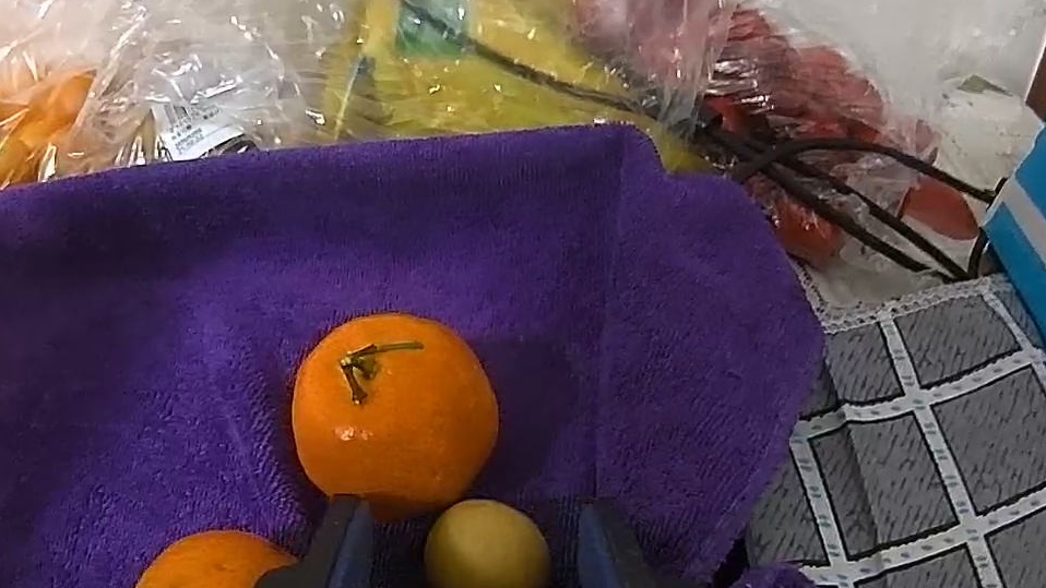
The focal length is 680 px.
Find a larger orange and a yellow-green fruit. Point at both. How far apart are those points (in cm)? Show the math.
Larger orange: at (392, 396), depth ≈ 12.4 cm
Yellow-green fruit: at (489, 564), depth ≈ 11.9 cm
Difference across the image ≈ 3.5 cm
Depth difference = 12.4 − 11.9 = 0.5 cm
Straight-line distance = √(difference across the image² + depth difference²) = √(3.5² + 0.5²) = 3.5 cm
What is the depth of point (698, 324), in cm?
13.8
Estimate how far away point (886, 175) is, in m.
0.19
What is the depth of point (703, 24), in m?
0.17
